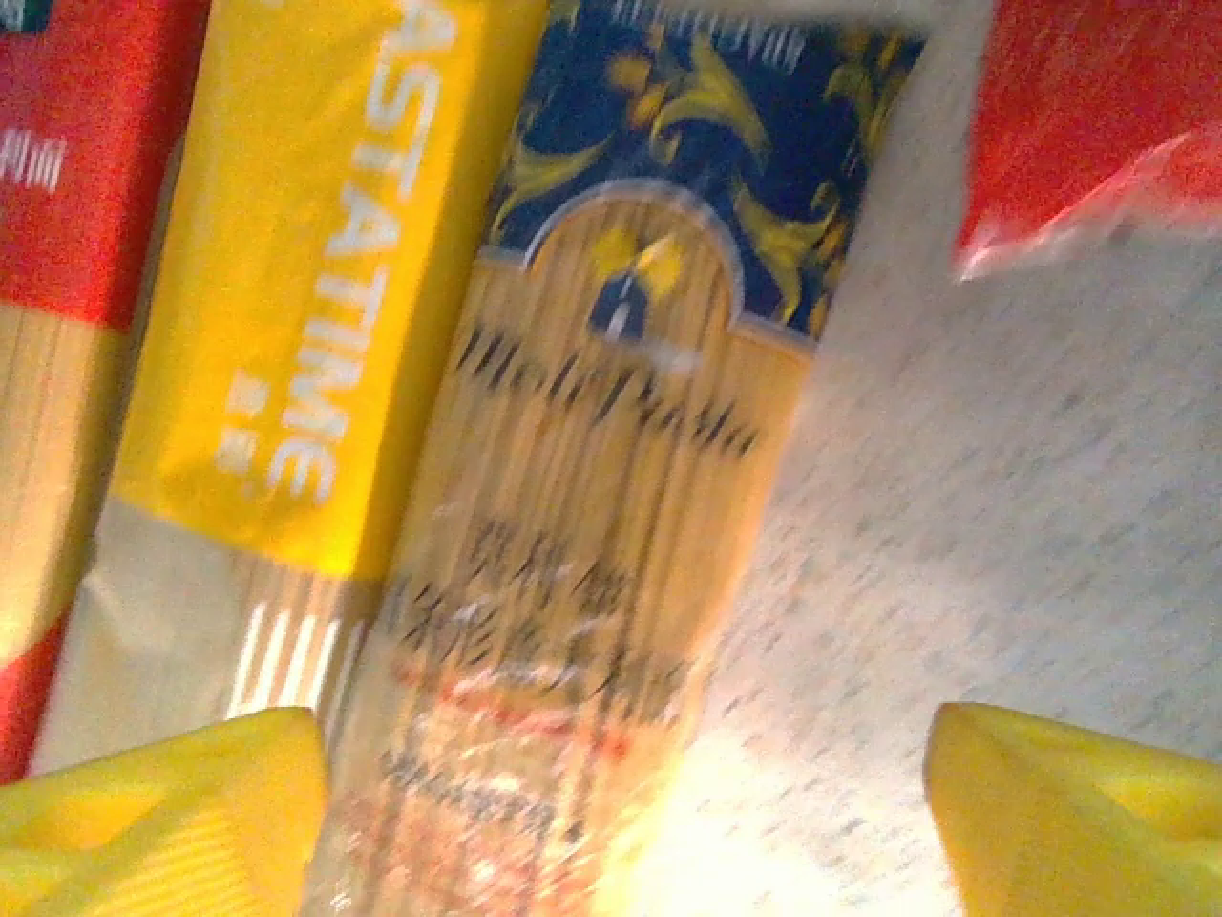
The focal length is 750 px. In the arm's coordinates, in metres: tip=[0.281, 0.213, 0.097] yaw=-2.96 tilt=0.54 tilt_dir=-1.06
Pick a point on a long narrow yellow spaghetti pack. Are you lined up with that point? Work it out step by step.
Long narrow yellow spaghetti pack: at (350, 128)
Going straight down, the gripper lands at: (680, 648)
Gap right in the picture ≈ -0.071 m
Gap up in the picture ≈ 0.114 m
Picture right, in the arm's axes = (cos(yaw), sin(yaw)) = (cos(-2.96), sin(-2.96)) = (-0.984, -0.181)
Picture up, in the arm's axes = (-sin(yaw), cos(yaw)) = (0.181, -0.984)
Move = gap right × picture right + gap up × picture up = -0.071 × (-0.984, -0.181) + 0.114 × (0.181, -0.984) = (0.090, -0.099) m
Goal = tip + move = (0.281, 0.213) + (0.090, -0.099) = (0.371, 0.114) m
Distance to move = √(0.090² + (-0.099)²) = 0.134 m
Lined up (within 0.02 m)? 0.134 ≥ 0.02, so no
